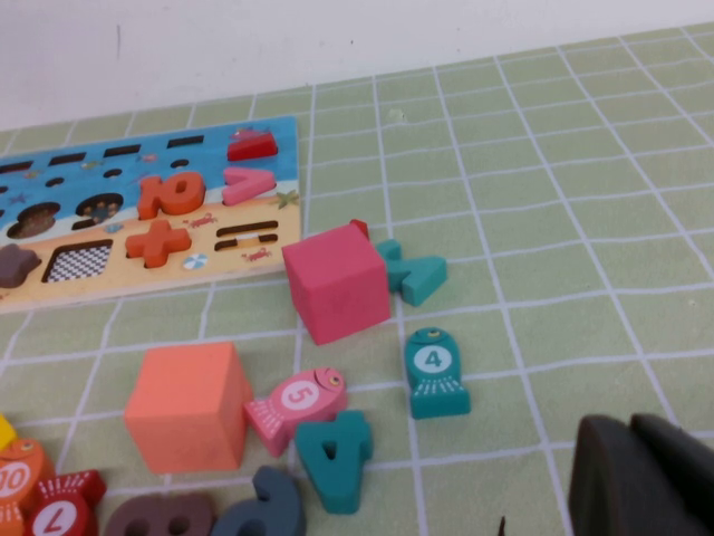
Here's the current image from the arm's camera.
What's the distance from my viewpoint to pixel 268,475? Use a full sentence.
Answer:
Relative to the camera, pixel 268,475 sits at a depth of 0.258 metres.
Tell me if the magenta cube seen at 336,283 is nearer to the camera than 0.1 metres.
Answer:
no
